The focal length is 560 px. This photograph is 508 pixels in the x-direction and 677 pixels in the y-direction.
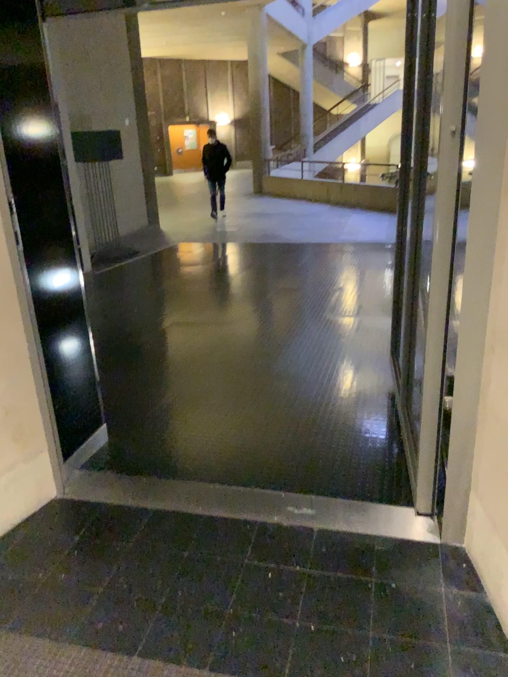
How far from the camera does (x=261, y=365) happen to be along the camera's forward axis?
3318mm

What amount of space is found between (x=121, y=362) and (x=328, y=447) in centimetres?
129

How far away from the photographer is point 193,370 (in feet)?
10.9

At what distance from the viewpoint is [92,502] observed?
2094mm

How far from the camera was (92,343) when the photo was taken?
2484 mm

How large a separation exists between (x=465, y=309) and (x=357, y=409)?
130 centimetres

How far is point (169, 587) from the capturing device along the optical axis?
169 centimetres

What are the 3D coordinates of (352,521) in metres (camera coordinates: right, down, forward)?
(0.34, 0.66, 1.94)

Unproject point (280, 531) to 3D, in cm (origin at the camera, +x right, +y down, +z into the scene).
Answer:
(9, 68, 190)

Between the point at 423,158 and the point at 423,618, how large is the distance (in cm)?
161

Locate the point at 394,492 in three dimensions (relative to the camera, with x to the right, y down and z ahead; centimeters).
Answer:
(53, 60, 210)

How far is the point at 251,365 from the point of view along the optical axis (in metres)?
3.33

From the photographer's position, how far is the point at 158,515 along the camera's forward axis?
6.59 feet

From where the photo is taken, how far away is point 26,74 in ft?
6.24

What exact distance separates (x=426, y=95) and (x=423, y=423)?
1.24m

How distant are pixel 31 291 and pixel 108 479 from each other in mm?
801

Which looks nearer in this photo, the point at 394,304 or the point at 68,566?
the point at 68,566

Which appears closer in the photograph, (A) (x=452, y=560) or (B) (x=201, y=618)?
(B) (x=201, y=618)

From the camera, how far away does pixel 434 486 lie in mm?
1885

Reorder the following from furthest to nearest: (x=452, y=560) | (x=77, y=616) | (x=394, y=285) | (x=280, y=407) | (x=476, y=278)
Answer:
(x=280, y=407)
(x=394, y=285)
(x=452, y=560)
(x=77, y=616)
(x=476, y=278)

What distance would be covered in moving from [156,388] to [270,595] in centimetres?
165

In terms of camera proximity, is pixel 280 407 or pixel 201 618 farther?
pixel 280 407

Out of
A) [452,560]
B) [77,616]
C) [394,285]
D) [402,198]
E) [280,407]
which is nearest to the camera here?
[77,616]
